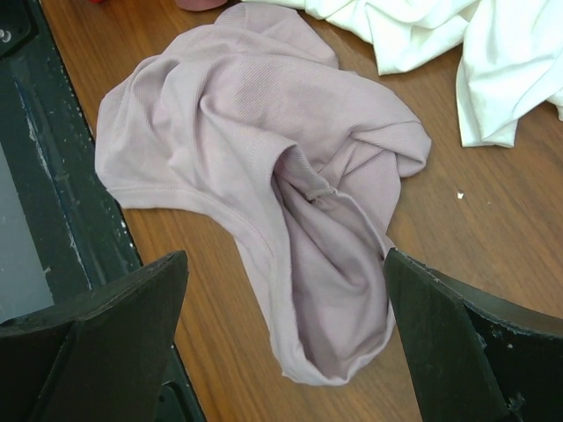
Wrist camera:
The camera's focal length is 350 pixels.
The white garment at (511, 66), relative to the gripper: left side or right side?
right
Tell me whether the jaws would still fall short of the white garment at (511, 66) once pushed 65 mm along their axis.
Yes.
